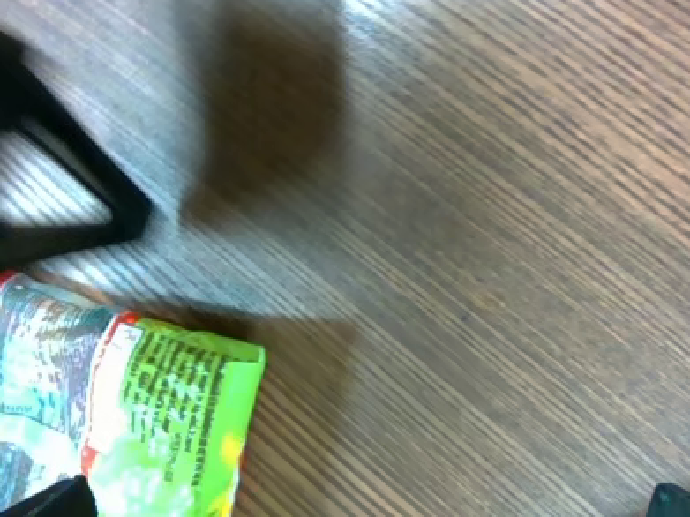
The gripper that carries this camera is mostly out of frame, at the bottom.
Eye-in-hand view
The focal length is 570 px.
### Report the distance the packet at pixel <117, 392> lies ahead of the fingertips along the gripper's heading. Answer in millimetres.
Roughly 94 millimetres

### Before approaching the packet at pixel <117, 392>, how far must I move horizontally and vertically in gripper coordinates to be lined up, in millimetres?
88 millimetres to the left, 40 millimetres down

